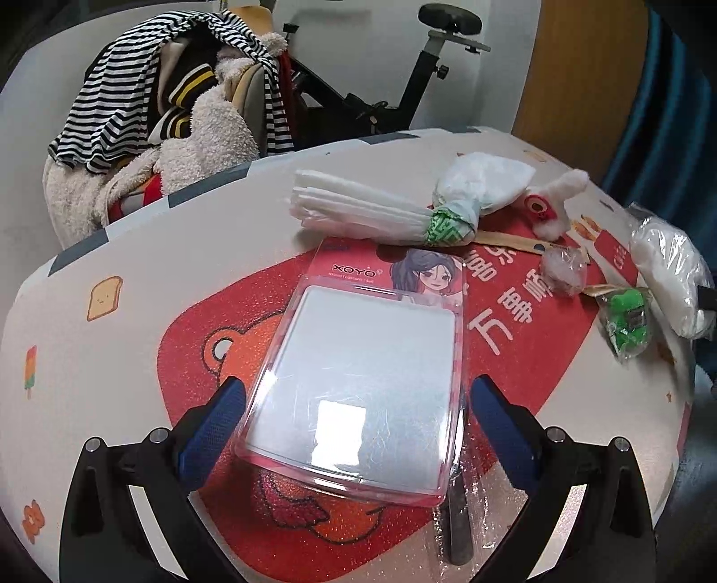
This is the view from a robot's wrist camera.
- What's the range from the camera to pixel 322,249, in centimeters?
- 19.2 cm
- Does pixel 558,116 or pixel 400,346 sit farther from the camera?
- pixel 558,116
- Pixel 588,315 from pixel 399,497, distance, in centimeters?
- 20.5 cm
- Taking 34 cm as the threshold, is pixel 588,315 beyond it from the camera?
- nope
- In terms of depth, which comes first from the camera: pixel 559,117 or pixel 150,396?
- pixel 150,396
